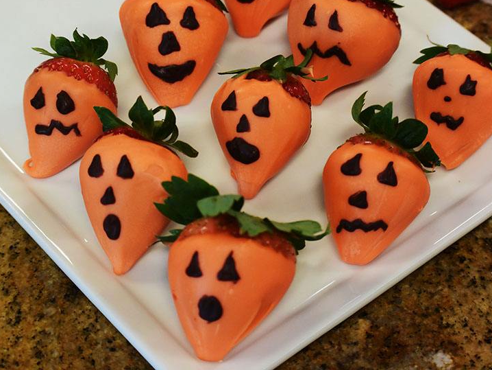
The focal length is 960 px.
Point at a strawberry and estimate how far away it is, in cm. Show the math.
Pixel: (225, 263)
Edge pixels: (213, 187), (234, 346)
Apparent size = √((234 - 213)² + (346 - 187)²) = 160 px
Real size ≈ 4.6 cm
Depth = focal length × real size / apparent size = 960 × 4.6 / 160 = 27.6 cm
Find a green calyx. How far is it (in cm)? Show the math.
Pixel: (231, 205)
Edge pixels: (154, 202), (323, 237)
Apparent size = √((323 - 154)² + (237 - 202)²) = 173 px
Real size ≈ 5.0 cm
Depth = focal length × real size / apparent size = 960 × 5.0 / 173 = 27.7 cm
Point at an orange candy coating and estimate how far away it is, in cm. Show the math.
Pixel: (129, 194)
Edge pixels: (120, 274), (133, 138)
Apparent size = √((133 - 120)² + (274 - 138)²) = 137 px
Real size ≈ 4.2 cm
Depth = focal length × real size / apparent size = 960 × 4.2 / 137 = 29.4 cm
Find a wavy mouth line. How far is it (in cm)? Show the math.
Pixel: (327, 53)
Edge pixels: (298, 46), (349, 60)
Apparent size = √((349 - 298)² + (60 - 46)²) = 53 px
Real size ≈ 1.8 cm
Depth = focal length × real size / apparent size = 960 × 1.8 / 53 = 32.6 cm
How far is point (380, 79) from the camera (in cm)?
34.8
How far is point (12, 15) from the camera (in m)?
0.359
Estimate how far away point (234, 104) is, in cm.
30.9
